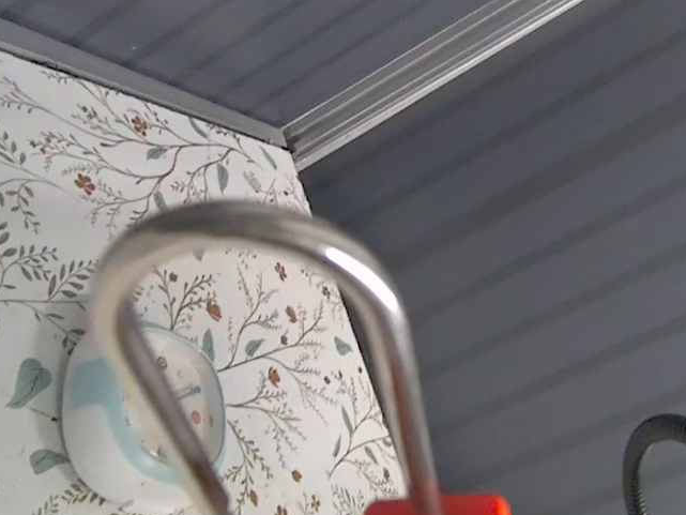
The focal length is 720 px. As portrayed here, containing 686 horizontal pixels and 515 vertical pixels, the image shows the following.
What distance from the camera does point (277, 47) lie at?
0.685 meters

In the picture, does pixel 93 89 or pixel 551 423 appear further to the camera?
pixel 551 423

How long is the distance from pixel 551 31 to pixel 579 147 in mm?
121

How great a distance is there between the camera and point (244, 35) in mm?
647

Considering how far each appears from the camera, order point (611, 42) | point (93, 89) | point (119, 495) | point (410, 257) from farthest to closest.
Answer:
point (410, 257), point (611, 42), point (93, 89), point (119, 495)

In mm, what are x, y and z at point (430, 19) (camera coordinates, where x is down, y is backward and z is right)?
(-231, -727, 95)

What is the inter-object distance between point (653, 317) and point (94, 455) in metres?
0.511

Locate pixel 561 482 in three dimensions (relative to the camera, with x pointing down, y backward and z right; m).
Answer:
(0.207, -0.708, 0.222)

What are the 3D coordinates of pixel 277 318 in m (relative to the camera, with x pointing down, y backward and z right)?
(0.047, -0.639, -0.051)

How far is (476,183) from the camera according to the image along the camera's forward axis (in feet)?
2.507

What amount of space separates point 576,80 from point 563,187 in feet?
0.347

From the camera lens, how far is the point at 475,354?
0.756m

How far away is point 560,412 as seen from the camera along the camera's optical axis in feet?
2.332

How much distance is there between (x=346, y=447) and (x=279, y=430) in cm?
9.3

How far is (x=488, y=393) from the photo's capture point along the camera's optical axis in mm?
747

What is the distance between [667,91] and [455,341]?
1.061 ft

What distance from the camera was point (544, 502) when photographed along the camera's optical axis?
71.4 cm

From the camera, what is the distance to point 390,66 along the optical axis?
2.583 feet

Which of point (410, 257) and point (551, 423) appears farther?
point (410, 257)

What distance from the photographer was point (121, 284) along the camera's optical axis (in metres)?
0.067

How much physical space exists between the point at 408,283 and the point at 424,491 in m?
0.712

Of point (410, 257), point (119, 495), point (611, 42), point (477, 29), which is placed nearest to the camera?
point (119, 495)
